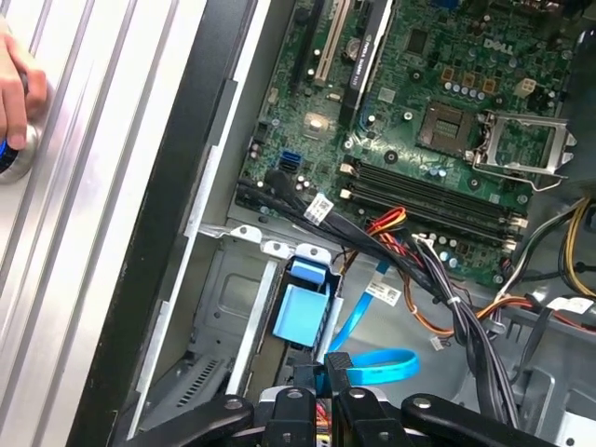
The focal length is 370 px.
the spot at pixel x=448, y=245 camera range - 31.3 cm
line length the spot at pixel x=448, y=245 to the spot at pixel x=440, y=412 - 23.0 cm
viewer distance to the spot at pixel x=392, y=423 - 9.2 cm
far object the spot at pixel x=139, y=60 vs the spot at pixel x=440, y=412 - the spot at pixel x=139, y=60
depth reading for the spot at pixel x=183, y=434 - 9.1 cm
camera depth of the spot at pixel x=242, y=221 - 33.4 cm
